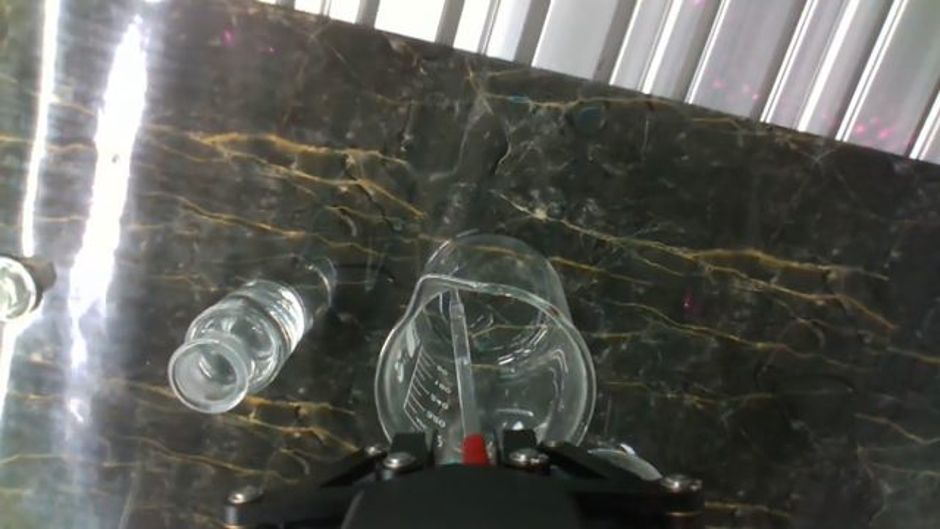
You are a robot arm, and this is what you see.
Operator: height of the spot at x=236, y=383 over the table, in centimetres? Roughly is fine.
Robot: 7 centimeters
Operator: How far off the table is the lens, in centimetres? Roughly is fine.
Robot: 34 centimeters
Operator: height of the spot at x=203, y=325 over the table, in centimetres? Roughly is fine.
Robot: 6 centimeters
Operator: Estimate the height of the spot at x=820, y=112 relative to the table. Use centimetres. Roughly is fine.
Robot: 0 centimeters
